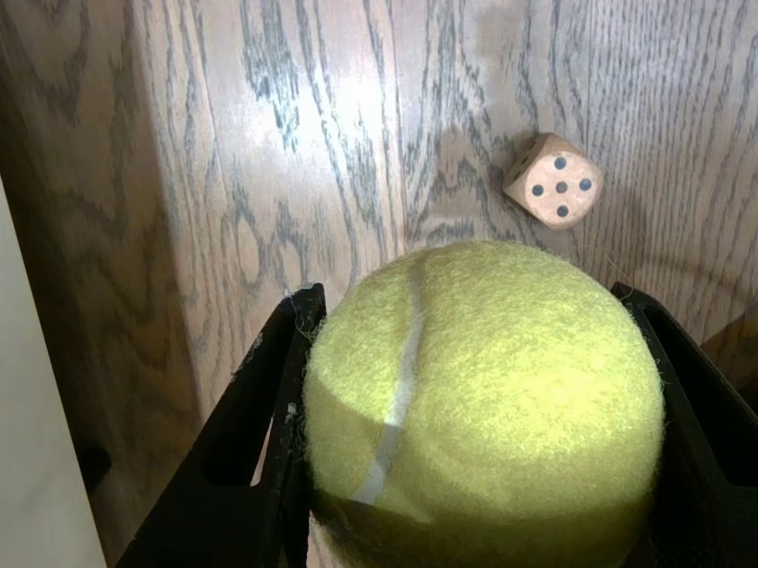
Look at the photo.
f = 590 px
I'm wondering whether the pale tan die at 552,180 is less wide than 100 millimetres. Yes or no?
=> Yes.
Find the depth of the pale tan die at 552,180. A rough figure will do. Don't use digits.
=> Three hundred sixty-nine millimetres.
